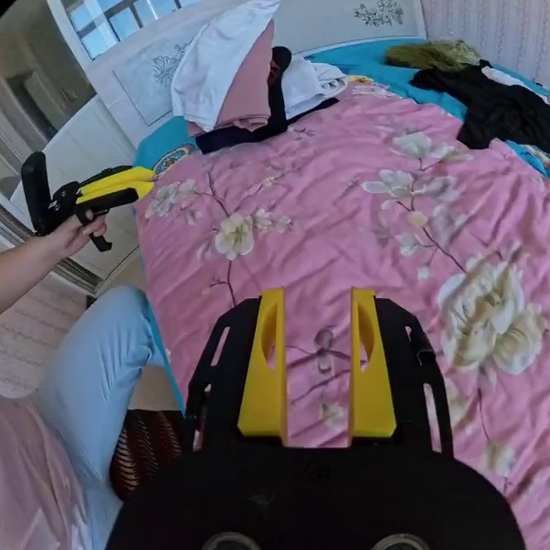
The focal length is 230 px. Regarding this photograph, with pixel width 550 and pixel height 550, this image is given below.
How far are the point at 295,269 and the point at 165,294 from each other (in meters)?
0.279

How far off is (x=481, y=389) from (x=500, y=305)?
0.445 ft

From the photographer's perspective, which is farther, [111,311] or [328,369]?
[111,311]

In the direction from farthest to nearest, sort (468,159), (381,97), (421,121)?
(381,97)
(421,121)
(468,159)

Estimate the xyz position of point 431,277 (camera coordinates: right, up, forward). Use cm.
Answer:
(24.2, -0.2, 30.8)

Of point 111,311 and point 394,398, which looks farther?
point 111,311

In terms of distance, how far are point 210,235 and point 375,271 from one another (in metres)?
0.340

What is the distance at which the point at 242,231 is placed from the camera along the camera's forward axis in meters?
0.460

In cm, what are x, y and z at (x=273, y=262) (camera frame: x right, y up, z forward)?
(-0.3, 2.1, 40.3)

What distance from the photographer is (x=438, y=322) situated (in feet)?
0.898

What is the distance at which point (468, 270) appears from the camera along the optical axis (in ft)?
0.944

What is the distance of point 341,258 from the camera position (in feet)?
1.218

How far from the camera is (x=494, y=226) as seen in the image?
290 mm

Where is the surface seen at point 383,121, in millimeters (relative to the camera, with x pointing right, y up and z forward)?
(269, 420, 501)

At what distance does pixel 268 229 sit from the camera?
1.449 feet

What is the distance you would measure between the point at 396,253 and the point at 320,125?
1.482ft

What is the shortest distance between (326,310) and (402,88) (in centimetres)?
87.9

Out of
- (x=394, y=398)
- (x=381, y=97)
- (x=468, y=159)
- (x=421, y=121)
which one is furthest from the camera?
(x=381, y=97)

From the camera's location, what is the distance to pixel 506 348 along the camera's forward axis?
0.208 m

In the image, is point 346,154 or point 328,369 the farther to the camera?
point 346,154

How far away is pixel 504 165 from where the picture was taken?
322 millimetres

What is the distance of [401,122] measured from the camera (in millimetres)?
478

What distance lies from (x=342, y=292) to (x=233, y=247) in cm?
22.8
